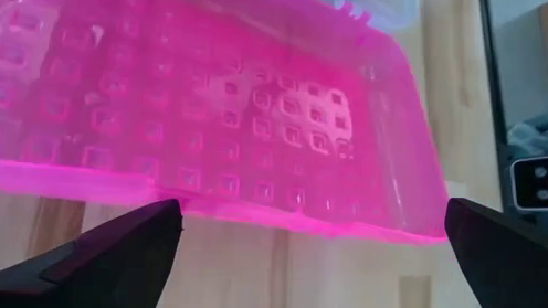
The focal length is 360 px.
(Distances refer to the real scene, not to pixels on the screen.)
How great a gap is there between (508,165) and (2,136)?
1.143ft

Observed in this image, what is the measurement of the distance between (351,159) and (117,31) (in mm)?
142

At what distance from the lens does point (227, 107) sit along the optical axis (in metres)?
0.182

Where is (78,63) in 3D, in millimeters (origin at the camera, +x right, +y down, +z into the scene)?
(-82, -38, 153)

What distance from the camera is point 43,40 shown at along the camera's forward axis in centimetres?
14.9

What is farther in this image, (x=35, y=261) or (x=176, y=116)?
(x=176, y=116)

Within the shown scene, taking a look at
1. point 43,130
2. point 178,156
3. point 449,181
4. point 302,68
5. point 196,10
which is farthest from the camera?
point 449,181

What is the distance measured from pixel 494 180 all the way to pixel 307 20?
0.219m

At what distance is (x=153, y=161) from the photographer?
156mm

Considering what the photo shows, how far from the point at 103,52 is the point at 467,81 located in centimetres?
29.3

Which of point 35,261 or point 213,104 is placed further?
point 213,104

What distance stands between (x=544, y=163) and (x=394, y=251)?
0.161 m

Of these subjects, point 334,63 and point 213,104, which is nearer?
point 213,104

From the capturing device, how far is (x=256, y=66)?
7.85 inches

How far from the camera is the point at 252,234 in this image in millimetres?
182

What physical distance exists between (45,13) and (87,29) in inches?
0.62

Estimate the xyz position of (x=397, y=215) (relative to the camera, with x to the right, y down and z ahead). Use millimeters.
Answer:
(76, 38, 218)

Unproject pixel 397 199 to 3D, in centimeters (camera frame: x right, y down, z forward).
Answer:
(7.8, 2.9, 22.2)

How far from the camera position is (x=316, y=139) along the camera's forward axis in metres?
0.206

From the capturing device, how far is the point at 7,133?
13.4 centimetres

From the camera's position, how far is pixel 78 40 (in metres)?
0.156

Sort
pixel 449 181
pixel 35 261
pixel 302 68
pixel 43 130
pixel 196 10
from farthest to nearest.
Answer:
pixel 449 181
pixel 302 68
pixel 196 10
pixel 43 130
pixel 35 261

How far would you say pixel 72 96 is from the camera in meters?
0.148
